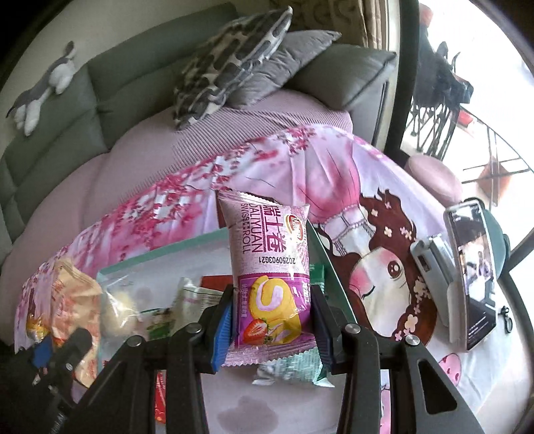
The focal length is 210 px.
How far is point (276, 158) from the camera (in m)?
0.33
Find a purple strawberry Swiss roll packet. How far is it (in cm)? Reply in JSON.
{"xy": [267, 232], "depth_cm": 10.9}
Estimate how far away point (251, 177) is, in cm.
31.3
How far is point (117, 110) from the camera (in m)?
0.57
